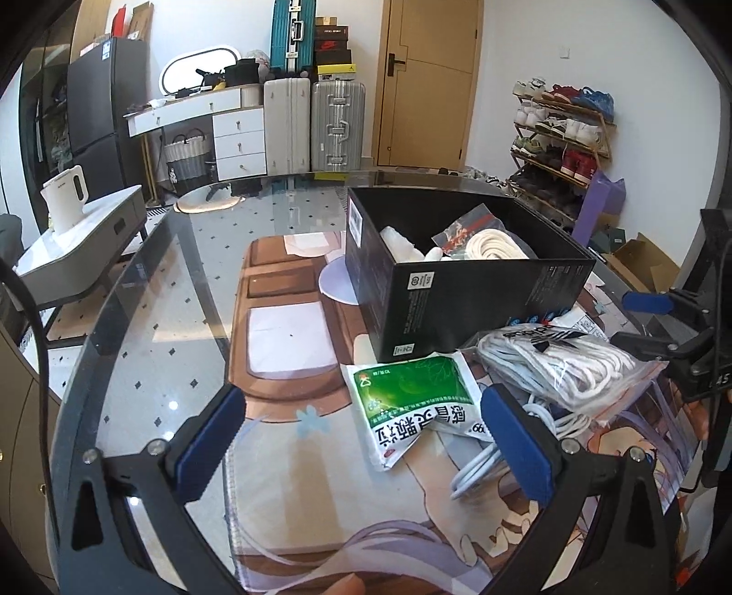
Say which is nearer to the lens: pixel 343,505 or pixel 280,79.
Pixel 343,505.
how far away is pixel 175,143 from the camera in this shot
4.5 feet.
Depth of pixel 354,113 from the viewer?
4.9 feet.
camera to pixel 215,166 distance pls
5.1 feet.
Can you tell if pixel 135,258 is closer to the camera than pixel 150,373?
No.
